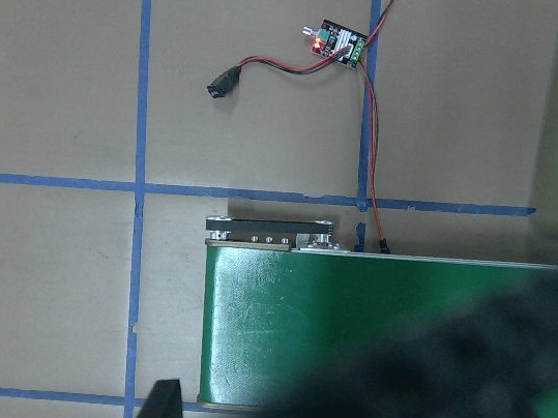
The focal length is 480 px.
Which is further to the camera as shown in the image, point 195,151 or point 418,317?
point 195,151

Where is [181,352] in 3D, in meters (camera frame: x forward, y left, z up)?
(0.526, 0.106, -0.157)

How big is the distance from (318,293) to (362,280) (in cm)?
4.3

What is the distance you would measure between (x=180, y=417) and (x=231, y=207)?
0.375m

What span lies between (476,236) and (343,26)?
10.37 inches

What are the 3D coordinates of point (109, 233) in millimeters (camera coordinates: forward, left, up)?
(523, 184, -26)

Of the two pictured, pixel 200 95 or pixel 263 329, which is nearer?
pixel 263 329

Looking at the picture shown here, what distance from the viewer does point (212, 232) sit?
450 mm

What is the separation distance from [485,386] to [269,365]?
1.085 feet

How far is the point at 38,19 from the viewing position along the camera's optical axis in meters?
0.515

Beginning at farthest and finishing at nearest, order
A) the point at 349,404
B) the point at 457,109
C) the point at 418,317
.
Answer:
the point at 457,109 → the point at 418,317 → the point at 349,404

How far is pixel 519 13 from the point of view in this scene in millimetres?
497

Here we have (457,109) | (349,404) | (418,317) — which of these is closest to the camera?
(349,404)

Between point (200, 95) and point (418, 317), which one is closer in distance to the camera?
point (418, 317)

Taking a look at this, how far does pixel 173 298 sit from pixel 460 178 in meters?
0.334

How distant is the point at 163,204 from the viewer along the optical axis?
0.520 meters

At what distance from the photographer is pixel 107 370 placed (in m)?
0.530

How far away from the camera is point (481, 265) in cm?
43.5

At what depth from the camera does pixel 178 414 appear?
141 millimetres

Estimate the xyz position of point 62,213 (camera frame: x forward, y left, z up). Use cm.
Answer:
(52.4, 23.4, -0.5)

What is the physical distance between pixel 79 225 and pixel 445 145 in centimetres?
40.2

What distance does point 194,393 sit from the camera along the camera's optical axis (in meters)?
0.527

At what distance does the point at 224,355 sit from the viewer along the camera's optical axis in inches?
17.64
